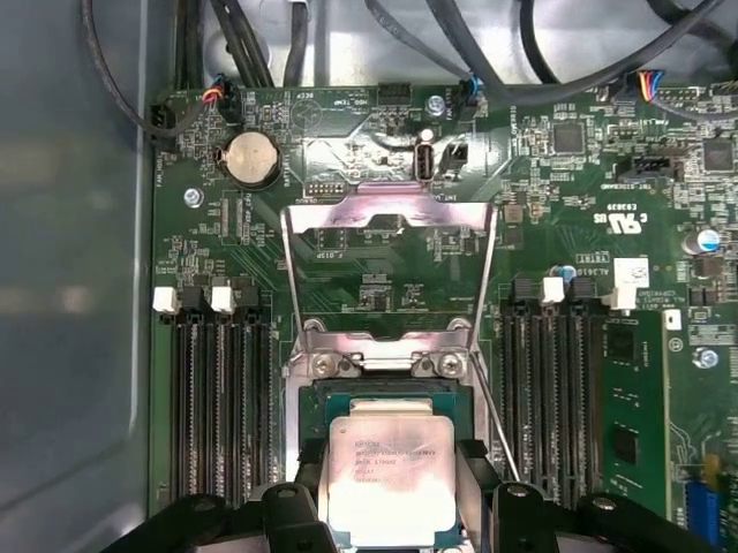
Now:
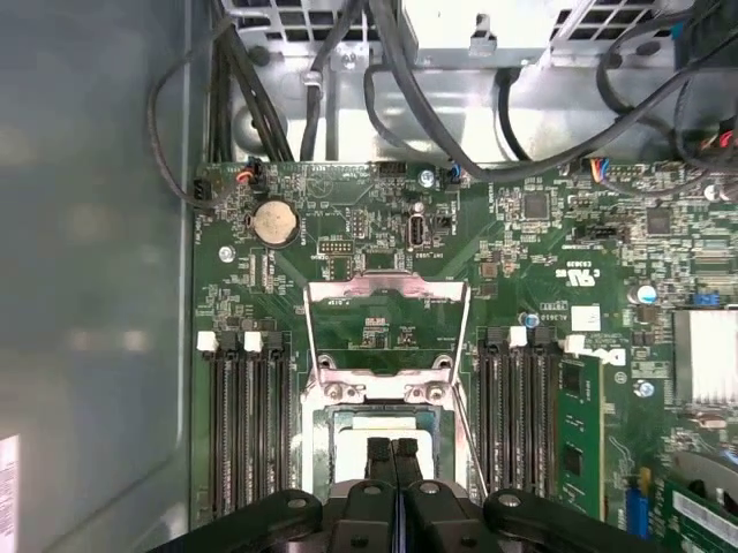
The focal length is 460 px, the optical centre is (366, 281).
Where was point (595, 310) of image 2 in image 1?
[643, 262]
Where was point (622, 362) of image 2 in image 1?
[677, 325]
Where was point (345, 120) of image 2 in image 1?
[336, 46]
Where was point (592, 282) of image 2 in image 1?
[638, 229]
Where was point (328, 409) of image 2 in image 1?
[316, 385]
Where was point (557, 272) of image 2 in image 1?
[595, 217]
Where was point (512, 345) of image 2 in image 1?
[546, 300]
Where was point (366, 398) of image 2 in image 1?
[363, 370]
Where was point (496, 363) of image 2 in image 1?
[523, 327]
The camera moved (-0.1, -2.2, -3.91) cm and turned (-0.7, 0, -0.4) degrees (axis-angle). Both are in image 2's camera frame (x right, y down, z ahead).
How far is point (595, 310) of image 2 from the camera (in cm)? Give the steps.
Same point in image 1: (643, 262)
Lens distortion: small
Corrected for the turn = (643, 262) rotated by (0.7, 0, 0.4) degrees = (643, 258)
Parallax in y = 258 - 310 = -52 px
Pixels from centre = 258 - 281 = -23 px
Depth = (focal length · move down - pixels from centre · move ahead) / parallax = (460 · (-2.2) - (-23) · (-3.91)) / (-52) = (-1012 - 89.93) / (-52) = -1101.93 / (-52) = 21.2 cm
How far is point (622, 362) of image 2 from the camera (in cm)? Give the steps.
Same point in image 1: (677, 325)
Lens distortion: small
Corrected for the turn = (677, 325) rotated by (0.7, 0, 0.4) degrees = (676, 322)
Parallax in x = 676 - 622 = 54 px
Pixels from centre = 676 - 366 = 310 px
Depth = (focal length · move right - pixels from centre · move ahead) / parallax = (460 · (-0.1) - 310 · (-3.91)) / 54 = (-46 - (-1212.1)) / 54 = 1166.1 / 54 = 21.6 cm
